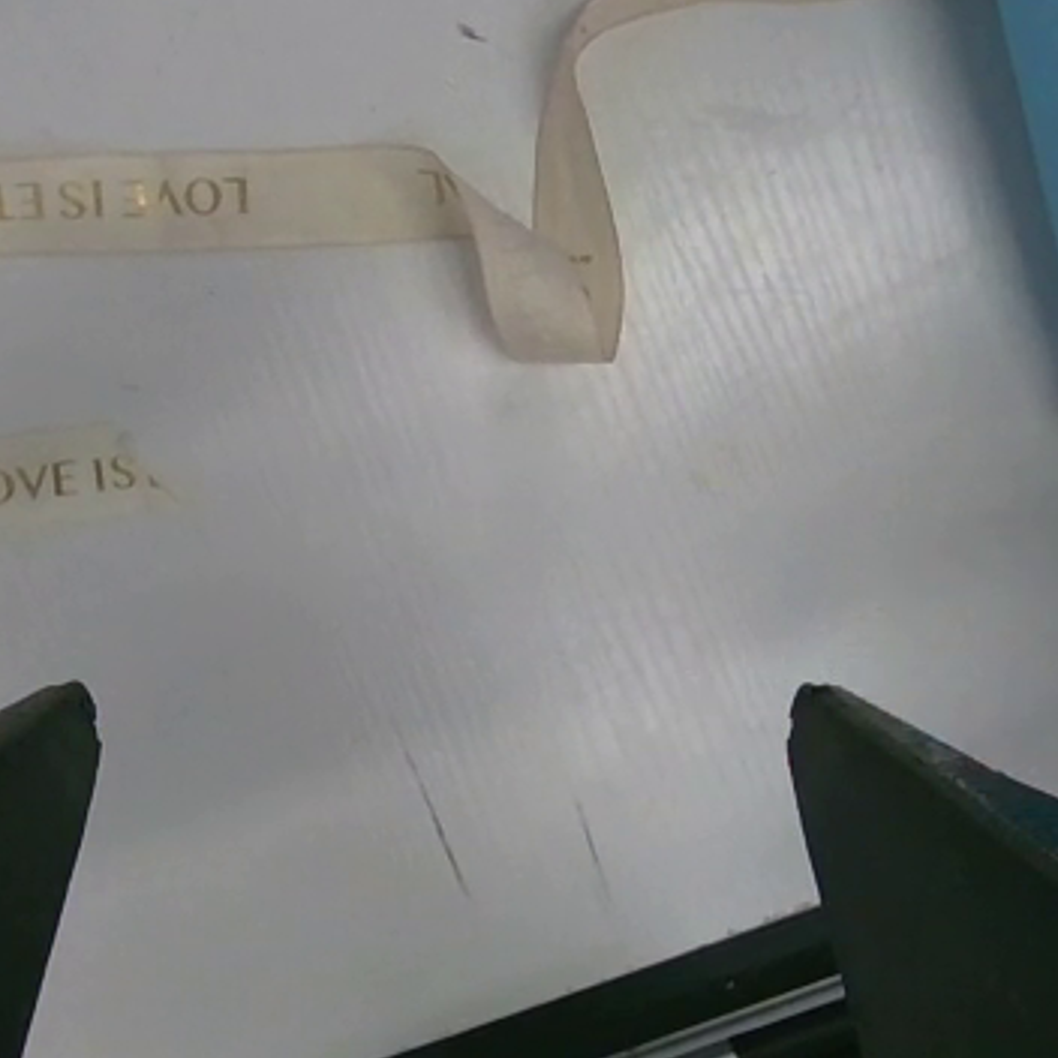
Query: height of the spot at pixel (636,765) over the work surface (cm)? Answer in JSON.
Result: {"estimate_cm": 0.0}
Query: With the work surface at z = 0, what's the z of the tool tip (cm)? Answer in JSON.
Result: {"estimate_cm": 19.5}
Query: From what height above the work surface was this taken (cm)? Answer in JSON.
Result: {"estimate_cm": 33.7}
